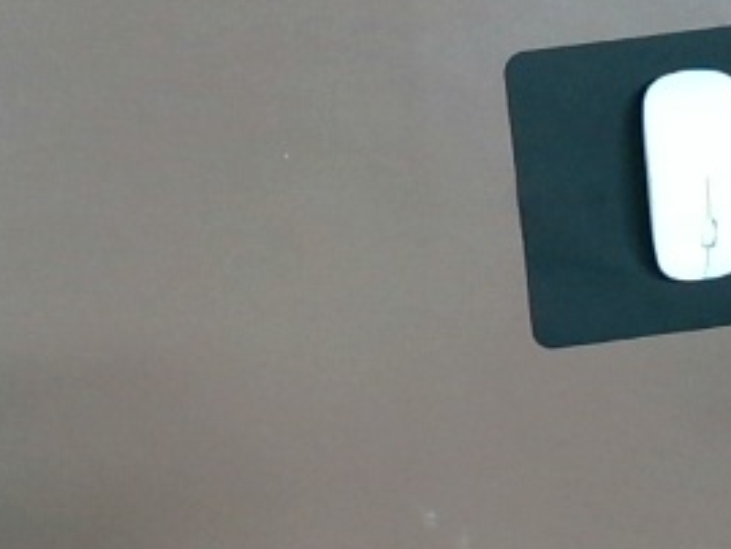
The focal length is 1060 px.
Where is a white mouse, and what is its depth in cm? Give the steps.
Location: (699, 131)
Opposite edges: (694, 72), (711, 278)
Size in pixels = sqrt((711 - 694)**2 + (278 - 72)**2) = 207 px
Real size ~ 11.2 cm
Depth = focal length * real size / size in pixels = 1060 * 11.2 / 207 = 57.4 cm
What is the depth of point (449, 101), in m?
0.57
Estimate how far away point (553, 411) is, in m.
0.59
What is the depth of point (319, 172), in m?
0.57
